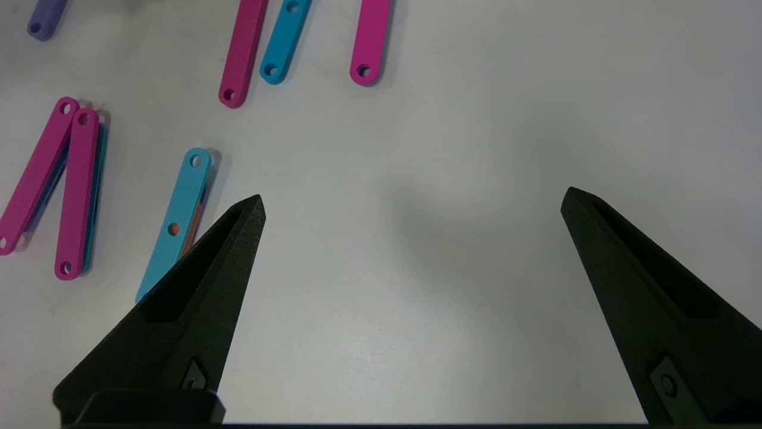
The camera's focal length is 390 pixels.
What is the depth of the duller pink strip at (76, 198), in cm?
29.0
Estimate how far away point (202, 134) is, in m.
0.29
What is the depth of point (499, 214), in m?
0.25
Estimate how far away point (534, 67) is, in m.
0.26
